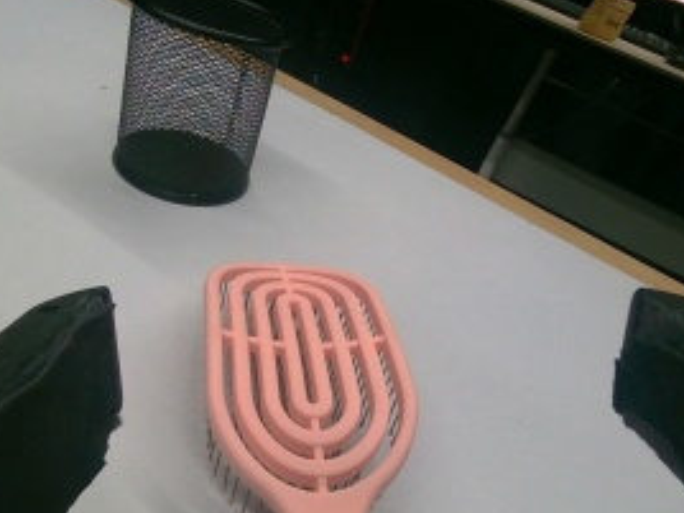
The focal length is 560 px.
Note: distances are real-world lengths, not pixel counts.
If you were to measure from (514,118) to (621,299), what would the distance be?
139.6 cm

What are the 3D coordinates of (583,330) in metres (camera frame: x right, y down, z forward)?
(0.150, 0.046, 0.351)

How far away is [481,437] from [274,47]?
0.21 meters

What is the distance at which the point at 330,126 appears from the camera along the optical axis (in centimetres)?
49.8

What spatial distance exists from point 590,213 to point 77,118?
5.481ft

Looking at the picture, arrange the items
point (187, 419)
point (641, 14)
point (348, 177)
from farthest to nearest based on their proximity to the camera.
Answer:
point (641, 14)
point (348, 177)
point (187, 419)

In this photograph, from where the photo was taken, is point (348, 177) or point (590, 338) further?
point (348, 177)

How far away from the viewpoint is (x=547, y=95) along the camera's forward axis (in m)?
1.68

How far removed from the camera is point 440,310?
0.32 m

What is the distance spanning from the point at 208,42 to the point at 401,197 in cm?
20.0

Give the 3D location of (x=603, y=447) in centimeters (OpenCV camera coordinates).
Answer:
(12.4, 9.1, 26.6)

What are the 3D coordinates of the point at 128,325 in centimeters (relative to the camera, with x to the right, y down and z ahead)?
(-8.9, 2.9, 22.7)

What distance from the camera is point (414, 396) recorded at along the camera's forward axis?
19.4 centimetres

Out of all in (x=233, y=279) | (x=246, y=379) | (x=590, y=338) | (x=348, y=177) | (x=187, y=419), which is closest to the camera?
(x=246, y=379)

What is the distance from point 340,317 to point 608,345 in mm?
209

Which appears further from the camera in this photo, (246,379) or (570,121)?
(570,121)

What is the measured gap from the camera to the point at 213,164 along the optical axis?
0.31 metres

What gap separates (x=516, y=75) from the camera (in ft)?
5.53

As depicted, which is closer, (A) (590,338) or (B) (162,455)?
(B) (162,455)

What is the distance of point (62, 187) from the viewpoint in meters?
0.29

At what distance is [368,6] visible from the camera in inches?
74.34

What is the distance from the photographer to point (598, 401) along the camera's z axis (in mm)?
295

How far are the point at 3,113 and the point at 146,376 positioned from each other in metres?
0.22
